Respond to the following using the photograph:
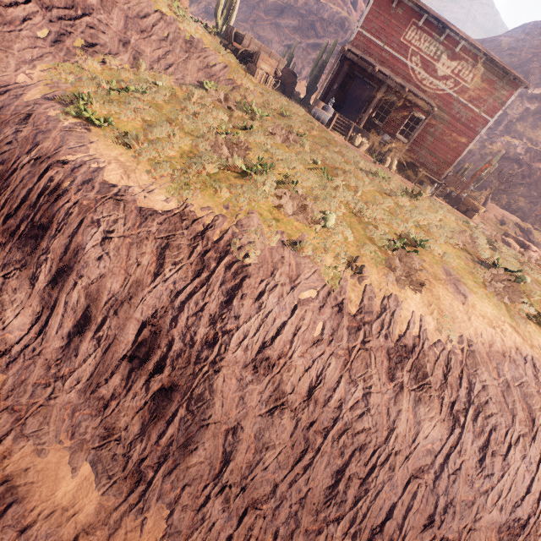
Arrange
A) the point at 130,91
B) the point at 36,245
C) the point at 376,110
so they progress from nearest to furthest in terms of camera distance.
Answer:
the point at 36,245, the point at 130,91, the point at 376,110

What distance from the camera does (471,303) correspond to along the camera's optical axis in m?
8.13

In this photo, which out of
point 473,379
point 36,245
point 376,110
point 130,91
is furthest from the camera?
point 376,110

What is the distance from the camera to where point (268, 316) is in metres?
6.12

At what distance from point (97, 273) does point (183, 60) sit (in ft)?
35.7

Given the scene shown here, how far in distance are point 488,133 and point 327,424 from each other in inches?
1741

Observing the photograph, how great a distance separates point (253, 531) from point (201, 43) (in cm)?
1739

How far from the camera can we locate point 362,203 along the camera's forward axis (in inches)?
380

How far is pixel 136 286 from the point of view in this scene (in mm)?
5980

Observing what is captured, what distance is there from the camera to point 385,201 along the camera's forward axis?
10383 mm

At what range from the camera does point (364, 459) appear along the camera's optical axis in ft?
19.2

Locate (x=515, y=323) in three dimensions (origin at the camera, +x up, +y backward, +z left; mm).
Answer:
(-1613, -8258, -7471)

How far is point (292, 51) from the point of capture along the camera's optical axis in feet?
76.5

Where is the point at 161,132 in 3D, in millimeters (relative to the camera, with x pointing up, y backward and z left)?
(4271, -8359, 3357)

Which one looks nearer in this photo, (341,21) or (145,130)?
(145,130)

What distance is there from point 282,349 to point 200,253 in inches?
113

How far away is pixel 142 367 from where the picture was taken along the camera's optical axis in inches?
239

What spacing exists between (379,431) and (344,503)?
1.66m

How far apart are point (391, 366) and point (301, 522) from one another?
384 centimetres

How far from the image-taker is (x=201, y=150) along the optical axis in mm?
8414

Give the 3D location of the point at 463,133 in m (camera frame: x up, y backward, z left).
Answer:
(8.76, -17.25, -12.32)

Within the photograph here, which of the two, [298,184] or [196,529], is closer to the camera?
[196,529]

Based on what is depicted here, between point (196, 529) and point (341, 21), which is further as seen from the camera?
point (341, 21)
